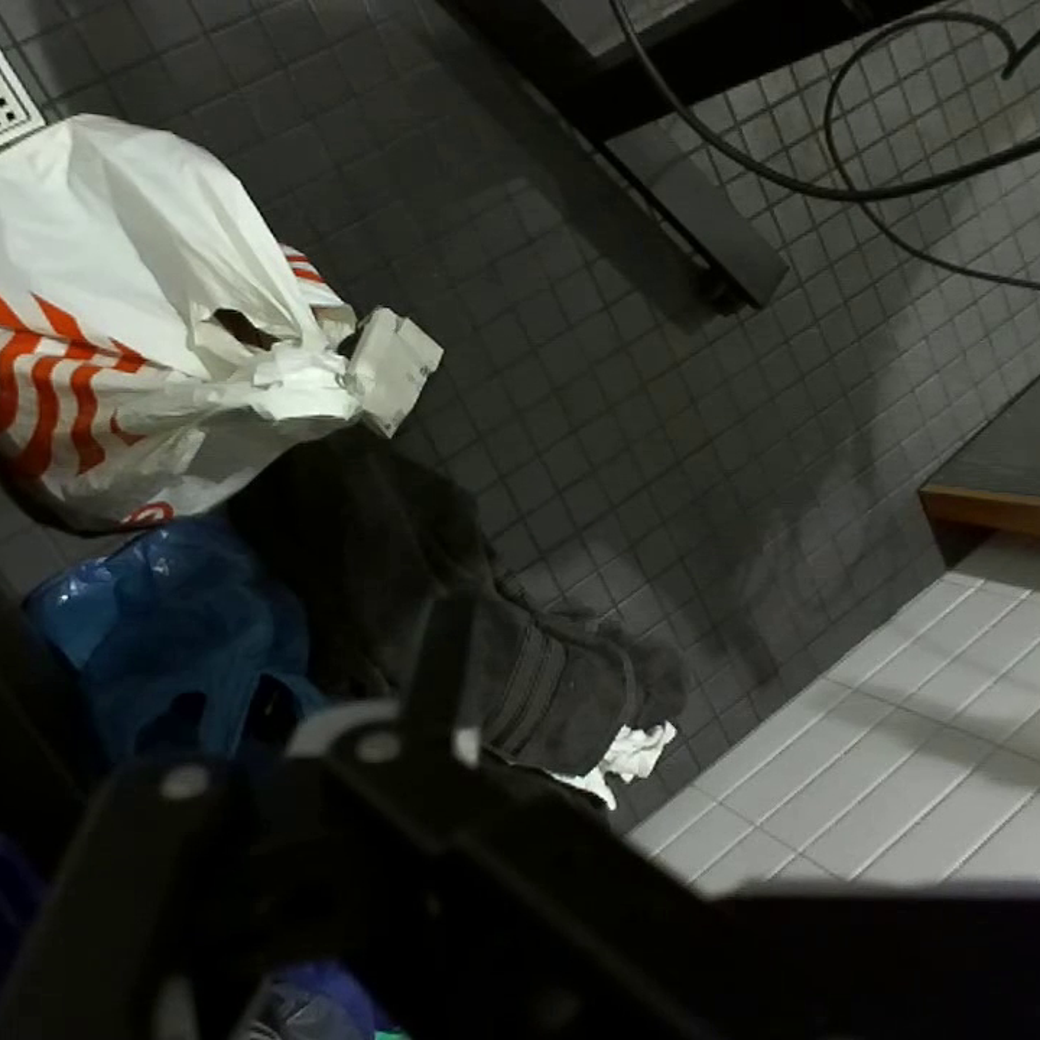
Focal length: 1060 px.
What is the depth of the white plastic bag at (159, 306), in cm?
86.6
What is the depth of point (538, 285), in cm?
118.6
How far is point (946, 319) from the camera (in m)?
1.52
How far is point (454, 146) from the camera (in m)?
1.11
